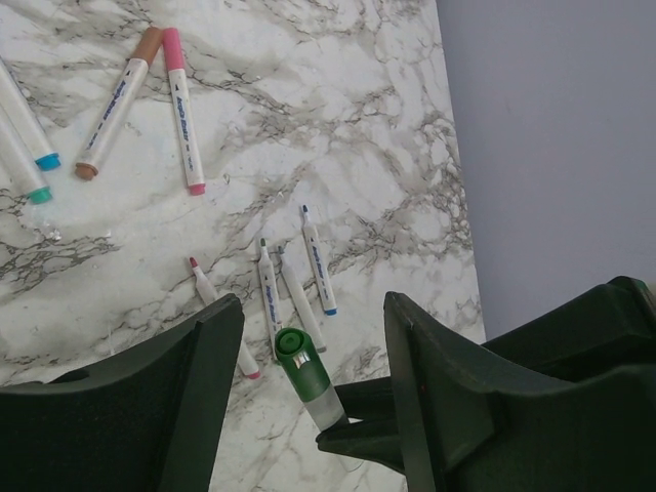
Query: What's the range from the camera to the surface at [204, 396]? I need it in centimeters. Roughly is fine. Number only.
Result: 10
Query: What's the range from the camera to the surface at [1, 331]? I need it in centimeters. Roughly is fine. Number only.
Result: 22
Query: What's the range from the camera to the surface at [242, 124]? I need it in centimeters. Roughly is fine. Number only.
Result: 35
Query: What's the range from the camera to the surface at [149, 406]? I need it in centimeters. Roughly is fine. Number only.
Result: 7
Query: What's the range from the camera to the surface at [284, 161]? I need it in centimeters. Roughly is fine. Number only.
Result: 38
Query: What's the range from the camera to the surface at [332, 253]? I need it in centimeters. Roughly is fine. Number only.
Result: 42
